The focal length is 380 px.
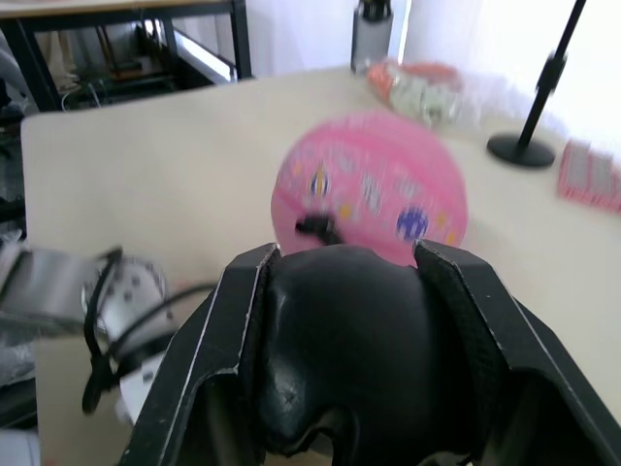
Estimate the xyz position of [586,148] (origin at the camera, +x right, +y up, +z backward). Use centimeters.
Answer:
(42.0, 12.5, -57.5)

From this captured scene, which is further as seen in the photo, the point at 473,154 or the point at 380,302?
the point at 473,154

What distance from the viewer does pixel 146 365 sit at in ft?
0.761

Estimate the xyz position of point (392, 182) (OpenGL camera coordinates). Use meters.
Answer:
(0.058, 0.034, -0.275)

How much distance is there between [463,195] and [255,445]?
0.932 ft

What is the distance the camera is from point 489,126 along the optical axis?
25.71 inches

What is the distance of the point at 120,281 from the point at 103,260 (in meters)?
0.029

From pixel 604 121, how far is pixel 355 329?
0.782 meters

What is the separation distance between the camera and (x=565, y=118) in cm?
68.9

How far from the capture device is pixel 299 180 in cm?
29.7

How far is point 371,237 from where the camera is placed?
0.276 metres

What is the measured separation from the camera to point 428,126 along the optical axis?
0.643 metres

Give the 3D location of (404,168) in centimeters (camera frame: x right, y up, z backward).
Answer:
(6.7, 4.5, -27.8)

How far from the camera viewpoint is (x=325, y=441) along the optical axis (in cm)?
6.2

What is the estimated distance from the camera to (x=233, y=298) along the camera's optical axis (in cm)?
6.8

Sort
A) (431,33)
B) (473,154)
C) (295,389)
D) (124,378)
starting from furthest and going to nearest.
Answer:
(431,33), (473,154), (124,378), (295,389)

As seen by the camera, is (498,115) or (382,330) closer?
(382,330)

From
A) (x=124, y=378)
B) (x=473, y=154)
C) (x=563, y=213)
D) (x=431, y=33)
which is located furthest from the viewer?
(x=431, y=33)

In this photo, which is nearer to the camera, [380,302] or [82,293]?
[380,302]

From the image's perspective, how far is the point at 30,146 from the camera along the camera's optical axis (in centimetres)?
59.1

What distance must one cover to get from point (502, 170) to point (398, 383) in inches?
22.57

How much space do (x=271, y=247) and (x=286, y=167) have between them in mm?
233
